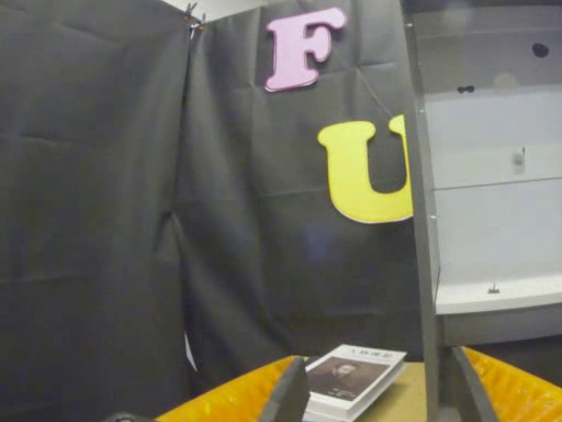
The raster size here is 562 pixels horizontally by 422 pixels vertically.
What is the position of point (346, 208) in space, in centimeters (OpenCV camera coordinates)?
(17.4, -0.8, 92.7)

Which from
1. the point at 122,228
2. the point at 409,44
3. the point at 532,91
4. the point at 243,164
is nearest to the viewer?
the point at 409,44

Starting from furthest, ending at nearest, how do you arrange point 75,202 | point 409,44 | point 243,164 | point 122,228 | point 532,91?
point 243,164, point 122,228, point 75,202, point 532,91, point 409,44

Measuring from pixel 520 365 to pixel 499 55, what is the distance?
27.82 inches

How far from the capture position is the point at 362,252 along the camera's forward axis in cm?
91.5

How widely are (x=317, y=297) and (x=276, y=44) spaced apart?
36.89 inches

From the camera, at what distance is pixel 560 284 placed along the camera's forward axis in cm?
32.7

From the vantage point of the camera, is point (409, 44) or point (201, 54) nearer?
point (409, 44)

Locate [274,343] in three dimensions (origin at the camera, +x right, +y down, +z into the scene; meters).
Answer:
(-0.041, 0.477, 1.054)

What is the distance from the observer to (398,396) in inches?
25.57

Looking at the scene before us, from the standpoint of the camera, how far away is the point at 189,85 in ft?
3.806

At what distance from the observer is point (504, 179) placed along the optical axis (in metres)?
0.569

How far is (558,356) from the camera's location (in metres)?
0.412

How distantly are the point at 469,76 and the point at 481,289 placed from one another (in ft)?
1.661

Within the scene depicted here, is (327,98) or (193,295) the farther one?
(193,295)

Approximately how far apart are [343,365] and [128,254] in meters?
0.664

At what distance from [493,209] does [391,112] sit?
1.493 ft

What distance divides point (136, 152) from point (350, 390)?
92.1cm

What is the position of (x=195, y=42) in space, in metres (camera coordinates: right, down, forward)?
(-0.379, -0.726, 1.214)

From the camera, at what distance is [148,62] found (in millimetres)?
1065

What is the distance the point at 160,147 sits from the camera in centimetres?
109.4

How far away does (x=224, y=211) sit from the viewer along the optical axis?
1081 mm
